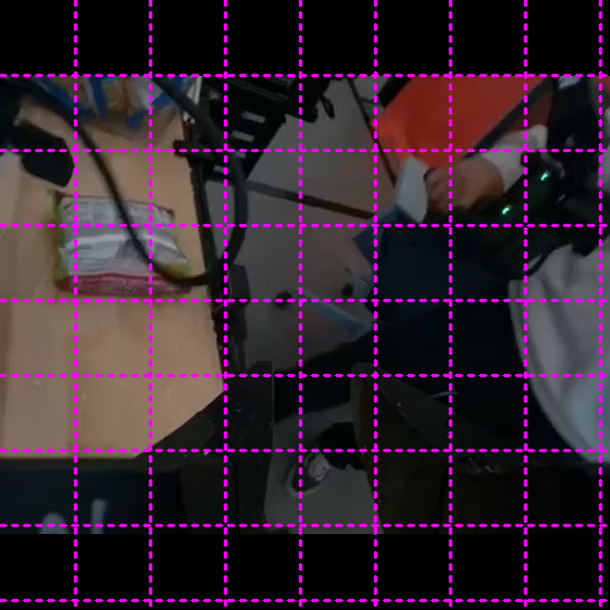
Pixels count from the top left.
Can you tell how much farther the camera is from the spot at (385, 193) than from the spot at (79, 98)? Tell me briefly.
Roughly 2.277 m farther from the camera.
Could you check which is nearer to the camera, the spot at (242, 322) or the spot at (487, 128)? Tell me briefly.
The spot at (242, 322) is in front.
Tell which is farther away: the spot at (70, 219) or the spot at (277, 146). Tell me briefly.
The spot at (277, 146), it's more distant.
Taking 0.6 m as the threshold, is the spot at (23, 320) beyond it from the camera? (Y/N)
N
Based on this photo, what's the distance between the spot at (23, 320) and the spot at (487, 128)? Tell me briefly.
Best guess: 2.695 m.
